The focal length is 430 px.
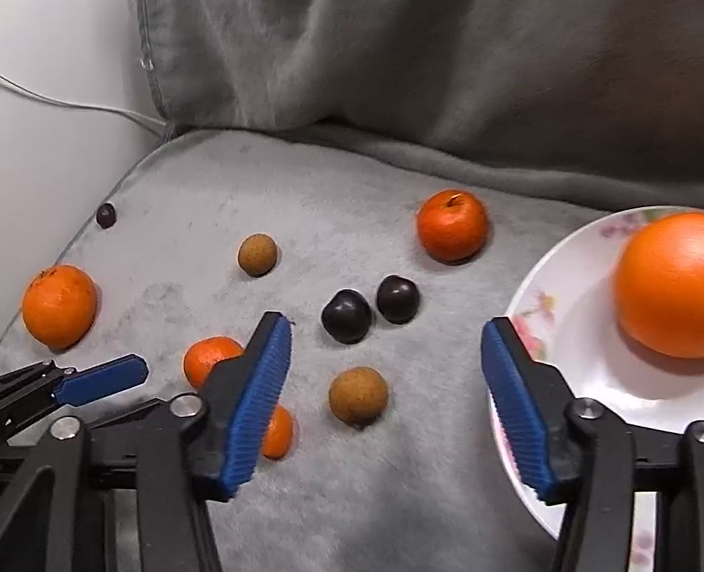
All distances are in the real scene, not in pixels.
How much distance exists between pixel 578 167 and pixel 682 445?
0.672 ft

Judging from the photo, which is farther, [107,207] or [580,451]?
[107,207]

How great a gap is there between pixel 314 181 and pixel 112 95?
27.0 centimetres

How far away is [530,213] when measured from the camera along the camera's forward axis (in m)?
0.239

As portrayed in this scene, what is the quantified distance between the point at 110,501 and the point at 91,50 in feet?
1.457

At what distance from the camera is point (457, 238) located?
0.728ft

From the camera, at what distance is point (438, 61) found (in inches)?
8.81

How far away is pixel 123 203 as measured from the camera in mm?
393

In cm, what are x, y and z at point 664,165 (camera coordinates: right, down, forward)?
(17.4, -6.0, 18.3)

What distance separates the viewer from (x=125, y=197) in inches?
15.70

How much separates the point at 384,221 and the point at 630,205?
0.517 ft

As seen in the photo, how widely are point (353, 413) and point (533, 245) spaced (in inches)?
5.30

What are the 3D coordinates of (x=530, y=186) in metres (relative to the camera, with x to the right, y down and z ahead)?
(0.114, -0.061, 0.249)

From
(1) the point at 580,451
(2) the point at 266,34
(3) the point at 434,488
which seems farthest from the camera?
(2) the point at 266,34

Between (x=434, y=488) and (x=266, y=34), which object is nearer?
(x=434, y=488)

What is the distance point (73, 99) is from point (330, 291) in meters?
0.348

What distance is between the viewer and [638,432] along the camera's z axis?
0.073 m

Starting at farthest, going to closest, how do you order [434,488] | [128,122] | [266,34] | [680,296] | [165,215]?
[128,122] > [165,215] > [266,34] > [434,488] > [680,296]

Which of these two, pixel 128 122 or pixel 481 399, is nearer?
pixel 481 399

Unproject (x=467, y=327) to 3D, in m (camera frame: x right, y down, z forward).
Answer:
(0.059, 0.022, 0.215)

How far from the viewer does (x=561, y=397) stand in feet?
0.267

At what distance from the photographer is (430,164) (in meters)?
0.288

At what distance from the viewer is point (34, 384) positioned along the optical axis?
0.192 m
